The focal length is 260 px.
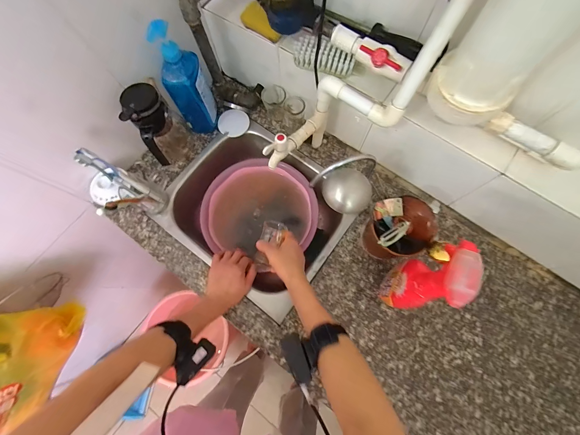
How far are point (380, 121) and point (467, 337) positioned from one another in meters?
0.490

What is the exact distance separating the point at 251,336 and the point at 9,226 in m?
0.560

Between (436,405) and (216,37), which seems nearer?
(436,405)

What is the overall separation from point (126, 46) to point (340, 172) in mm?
506

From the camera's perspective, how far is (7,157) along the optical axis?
0.494 m

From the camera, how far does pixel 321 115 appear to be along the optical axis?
0.577 metres

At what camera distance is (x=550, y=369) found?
54.6 cm

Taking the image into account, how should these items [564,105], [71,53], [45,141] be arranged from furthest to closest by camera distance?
[45,141]
[71,53]
[564,105]

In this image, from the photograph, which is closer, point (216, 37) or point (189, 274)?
point (189, 274)

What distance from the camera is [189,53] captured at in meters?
0.563

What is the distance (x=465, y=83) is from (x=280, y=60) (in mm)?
407

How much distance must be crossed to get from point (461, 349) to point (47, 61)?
95.3 centimetres

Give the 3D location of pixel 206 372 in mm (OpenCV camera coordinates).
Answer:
(-312, 579, 980)

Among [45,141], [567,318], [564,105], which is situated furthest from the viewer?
[567,318]

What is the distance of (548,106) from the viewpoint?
16.77 inches

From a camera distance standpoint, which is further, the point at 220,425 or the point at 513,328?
the point at 513,328

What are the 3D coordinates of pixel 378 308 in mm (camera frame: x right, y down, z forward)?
(194, 199, 573)

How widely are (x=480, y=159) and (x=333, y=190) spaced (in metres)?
0.313

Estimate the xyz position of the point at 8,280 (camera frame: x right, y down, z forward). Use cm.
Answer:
(-62.6, 13.9, 58.2)

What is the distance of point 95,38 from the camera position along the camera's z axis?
1.572ft

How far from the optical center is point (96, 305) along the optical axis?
35.37 inches

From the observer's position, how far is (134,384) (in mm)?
313

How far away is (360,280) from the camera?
1.937 ft
